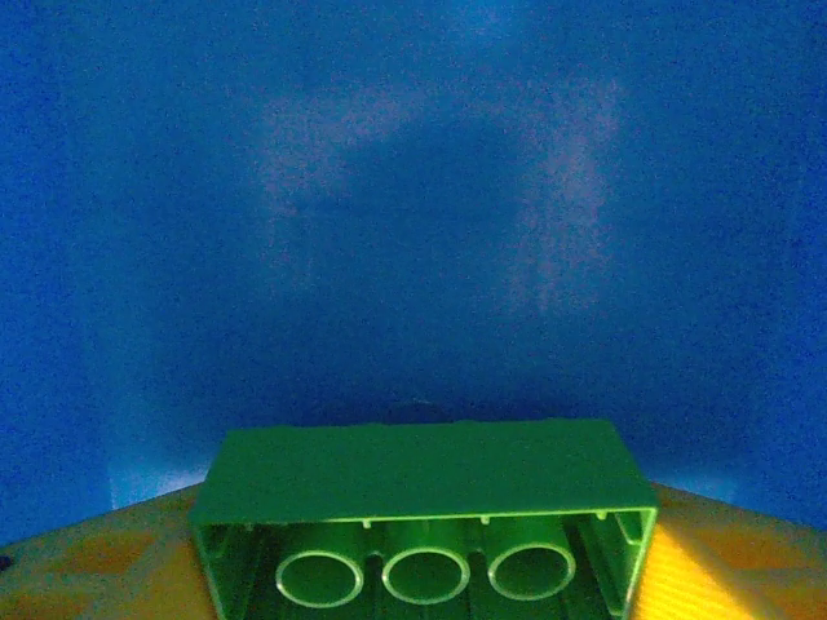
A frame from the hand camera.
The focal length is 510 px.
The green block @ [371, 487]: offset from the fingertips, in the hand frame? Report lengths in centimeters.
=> left by 0.8 cm, up by 1.9 cm and back by 1.5 cm
